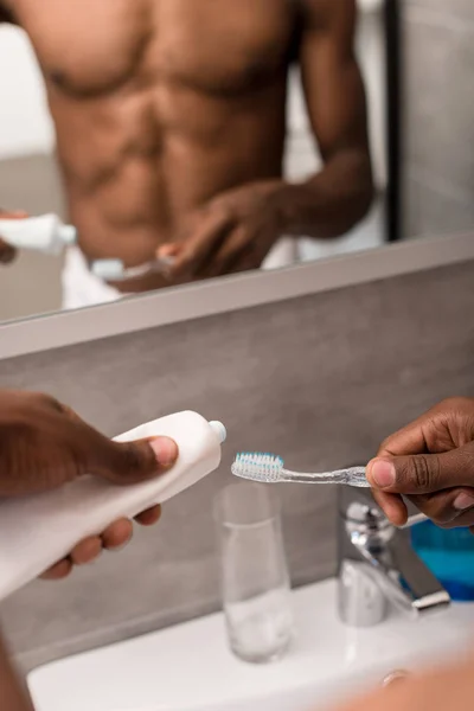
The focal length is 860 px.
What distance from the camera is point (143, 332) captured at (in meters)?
0.73

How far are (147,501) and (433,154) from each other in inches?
17.1

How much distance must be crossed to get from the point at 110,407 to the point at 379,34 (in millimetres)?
393

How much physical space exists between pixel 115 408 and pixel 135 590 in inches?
7.3

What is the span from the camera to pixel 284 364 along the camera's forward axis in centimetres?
78

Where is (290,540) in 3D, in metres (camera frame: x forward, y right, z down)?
(0.85, 0.05, 0.18)

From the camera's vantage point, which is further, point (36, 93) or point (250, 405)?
point (250, 405)

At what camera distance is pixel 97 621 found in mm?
800

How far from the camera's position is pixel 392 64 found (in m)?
0.74

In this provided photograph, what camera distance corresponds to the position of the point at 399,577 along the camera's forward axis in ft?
2.41

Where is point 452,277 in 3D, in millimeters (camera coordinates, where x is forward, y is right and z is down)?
(821, 206, -74)

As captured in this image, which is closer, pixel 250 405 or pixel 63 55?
pixel 63 55

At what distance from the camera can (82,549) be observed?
568mm

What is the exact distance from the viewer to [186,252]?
28.4 inches

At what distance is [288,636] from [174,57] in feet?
1.68

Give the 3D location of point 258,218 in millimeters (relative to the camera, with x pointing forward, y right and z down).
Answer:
(738, 19, -118)

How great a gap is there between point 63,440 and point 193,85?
0.32 meters

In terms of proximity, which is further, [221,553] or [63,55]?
[221,553]

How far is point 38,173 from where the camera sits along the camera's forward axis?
666 mm

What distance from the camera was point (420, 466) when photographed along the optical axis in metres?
0.56

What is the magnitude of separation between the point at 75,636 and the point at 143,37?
0.53 m
